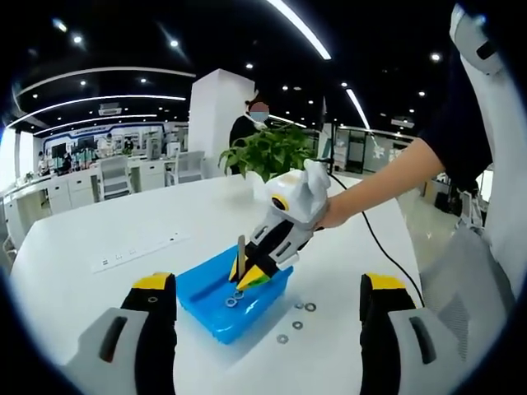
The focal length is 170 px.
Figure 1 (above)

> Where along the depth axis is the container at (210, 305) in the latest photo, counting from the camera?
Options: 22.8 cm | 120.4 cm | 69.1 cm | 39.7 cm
22.8 cm
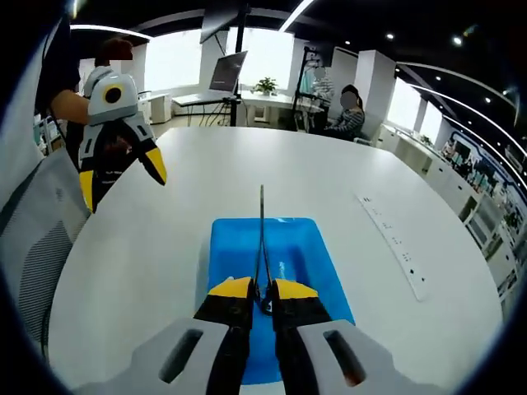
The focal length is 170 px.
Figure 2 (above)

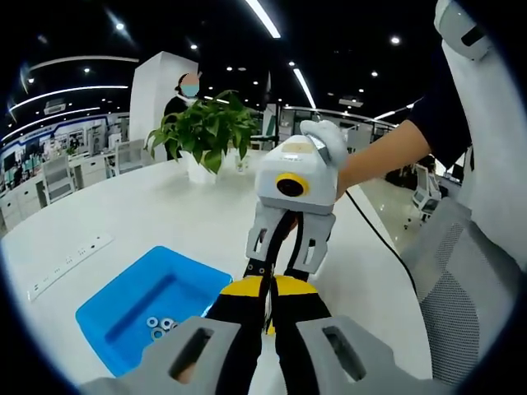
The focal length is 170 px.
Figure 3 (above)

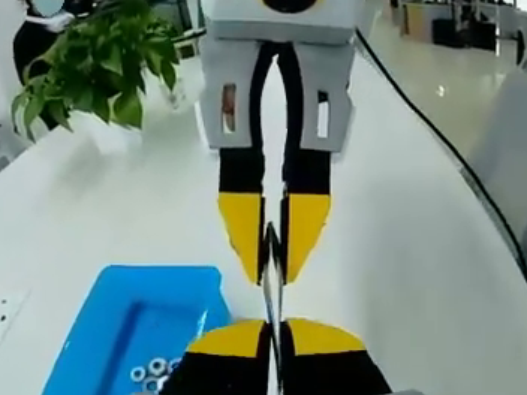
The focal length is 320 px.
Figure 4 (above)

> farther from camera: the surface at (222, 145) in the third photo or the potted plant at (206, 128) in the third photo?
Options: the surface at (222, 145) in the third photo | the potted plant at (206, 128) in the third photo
the surface at (222, 145) in the third photo
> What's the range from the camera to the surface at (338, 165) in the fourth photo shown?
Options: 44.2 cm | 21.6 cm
44.2 cm
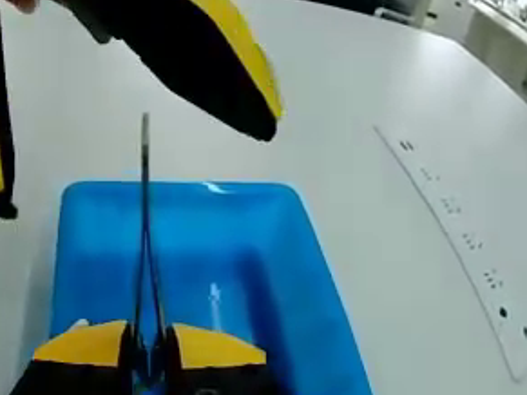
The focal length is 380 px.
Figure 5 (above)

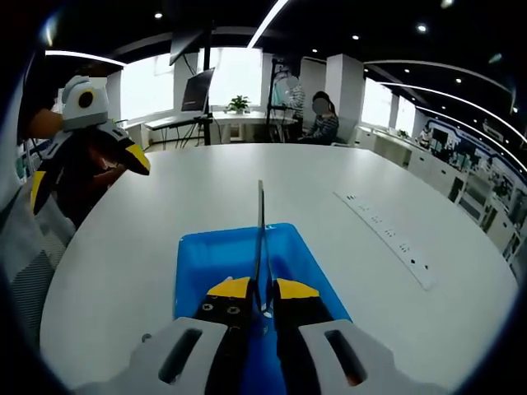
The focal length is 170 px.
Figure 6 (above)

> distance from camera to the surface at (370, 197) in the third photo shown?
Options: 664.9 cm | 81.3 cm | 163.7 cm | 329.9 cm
329.9 cm
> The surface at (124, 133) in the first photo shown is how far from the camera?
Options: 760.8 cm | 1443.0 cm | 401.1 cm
401.1 cm
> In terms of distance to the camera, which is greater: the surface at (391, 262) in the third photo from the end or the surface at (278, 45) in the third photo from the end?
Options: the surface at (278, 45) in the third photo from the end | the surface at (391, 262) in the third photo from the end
the surface at (391, 262) in the third photo from the end
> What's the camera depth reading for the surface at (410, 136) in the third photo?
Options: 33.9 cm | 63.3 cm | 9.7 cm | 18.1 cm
18.1 cm
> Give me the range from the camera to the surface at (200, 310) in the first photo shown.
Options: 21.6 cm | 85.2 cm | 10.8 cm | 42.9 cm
21.6 cm
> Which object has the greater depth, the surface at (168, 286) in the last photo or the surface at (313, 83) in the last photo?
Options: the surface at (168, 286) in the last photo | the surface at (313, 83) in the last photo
the surface at (313, 83) in the last photo
